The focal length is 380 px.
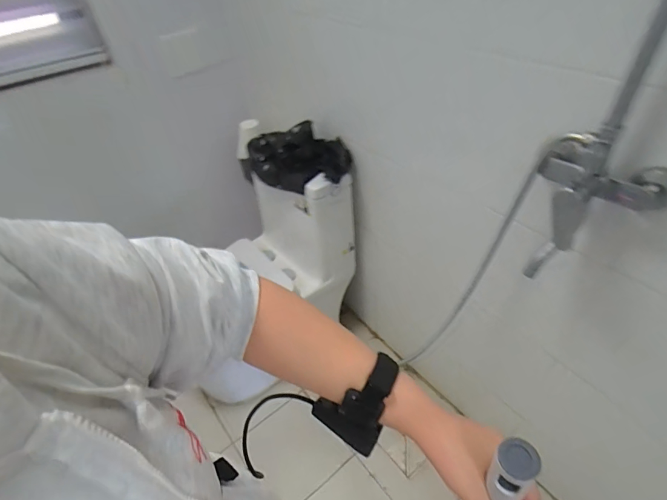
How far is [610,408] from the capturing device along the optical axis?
39.56 inches

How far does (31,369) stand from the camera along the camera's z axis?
0.166 metres

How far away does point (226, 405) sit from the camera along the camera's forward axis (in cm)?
140.0

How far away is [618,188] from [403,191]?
642mm

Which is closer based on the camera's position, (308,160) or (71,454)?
(71,454)

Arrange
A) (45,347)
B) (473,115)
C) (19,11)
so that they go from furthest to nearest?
(19,11) → (473,115) → (45,347)

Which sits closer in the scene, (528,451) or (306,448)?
(528,451)

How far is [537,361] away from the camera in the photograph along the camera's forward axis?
1.005 m

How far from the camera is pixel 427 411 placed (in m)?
0.324

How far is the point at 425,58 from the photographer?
951mm

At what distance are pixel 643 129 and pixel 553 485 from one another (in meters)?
1.051

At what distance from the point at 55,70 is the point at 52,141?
28.2 cm

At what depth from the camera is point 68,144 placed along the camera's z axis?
1.477 metres

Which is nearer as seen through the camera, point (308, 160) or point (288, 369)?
point (288, 369)

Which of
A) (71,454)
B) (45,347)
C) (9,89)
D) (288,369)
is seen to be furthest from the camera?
(9,89)

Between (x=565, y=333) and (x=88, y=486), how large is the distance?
3.544 ft

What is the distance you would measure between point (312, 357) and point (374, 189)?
0.930m

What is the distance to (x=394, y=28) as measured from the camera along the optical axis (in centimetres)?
90.6

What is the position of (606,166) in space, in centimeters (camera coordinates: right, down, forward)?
(39.6, -12.1, 55.2)

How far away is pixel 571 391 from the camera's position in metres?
1.002

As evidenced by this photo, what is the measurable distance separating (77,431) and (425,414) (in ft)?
0.839

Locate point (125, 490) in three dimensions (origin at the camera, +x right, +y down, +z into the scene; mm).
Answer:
(-96, 111, 176)

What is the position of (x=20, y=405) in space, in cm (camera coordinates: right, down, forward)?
(-11.9, 5.9, 14.4)
